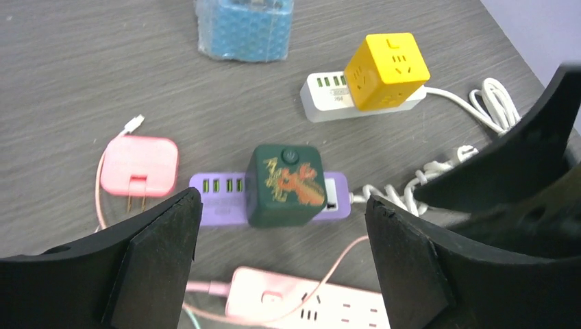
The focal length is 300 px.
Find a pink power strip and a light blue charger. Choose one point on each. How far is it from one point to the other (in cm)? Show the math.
Pink power strip: at (267, 293), depth ≈ 26.1 cm
Light blue charger: at (242, 25), depth ≈ 31.5 cm
Difference across the image ≈ 26.4 cm
Depth difference = 31.5 - 26.1 = 5.4 cm
Straight-line distance = √(difference across the image² + depth difference²) = √(26.4² + 5.4²) = 26.9 cm
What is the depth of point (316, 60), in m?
0.394
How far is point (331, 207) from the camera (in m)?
0.300
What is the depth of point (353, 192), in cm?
34.4
